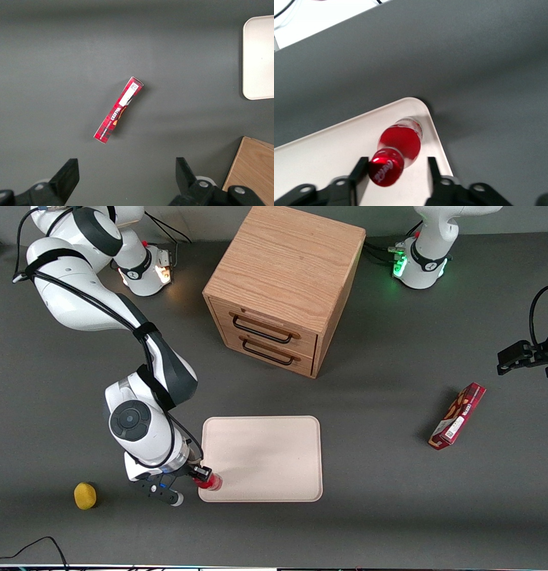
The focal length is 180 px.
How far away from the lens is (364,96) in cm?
32.9

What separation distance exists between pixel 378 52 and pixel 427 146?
0.188 metres

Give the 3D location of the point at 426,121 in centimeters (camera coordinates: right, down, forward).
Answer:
(2.7, 3.1, 32.0)

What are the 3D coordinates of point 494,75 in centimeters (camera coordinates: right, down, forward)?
(14.2, -4.7, 31.5)

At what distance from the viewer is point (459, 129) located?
0.317 metres

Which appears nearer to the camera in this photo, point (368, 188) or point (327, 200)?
point (327, 200)

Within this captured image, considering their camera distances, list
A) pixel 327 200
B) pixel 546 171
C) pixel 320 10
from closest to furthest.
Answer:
1. pixel 327 200
2. pixel 546 171
3. pixel 320 10

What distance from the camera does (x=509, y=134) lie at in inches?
12.27

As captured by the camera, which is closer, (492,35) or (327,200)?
(327,200)

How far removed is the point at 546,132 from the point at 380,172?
0.989 ft

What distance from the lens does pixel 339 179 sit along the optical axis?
0.109 metres

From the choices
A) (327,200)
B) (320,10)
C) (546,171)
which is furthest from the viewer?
(320,10)

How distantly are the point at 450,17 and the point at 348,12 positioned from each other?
18.8 centimetres

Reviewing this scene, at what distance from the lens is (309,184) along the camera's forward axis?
4.06 inches

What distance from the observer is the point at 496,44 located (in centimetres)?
31.5

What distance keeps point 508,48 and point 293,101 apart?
0.397 metres

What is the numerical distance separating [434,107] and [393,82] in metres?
0.085

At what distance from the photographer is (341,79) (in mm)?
331

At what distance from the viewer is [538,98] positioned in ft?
1.014

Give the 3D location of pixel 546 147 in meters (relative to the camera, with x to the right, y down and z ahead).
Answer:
(0.226, 0.074, 0.307)

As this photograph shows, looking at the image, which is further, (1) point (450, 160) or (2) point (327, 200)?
(1) point (450, 160)

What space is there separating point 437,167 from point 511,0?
1.076ft

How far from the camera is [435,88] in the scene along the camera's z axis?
321 millimetres
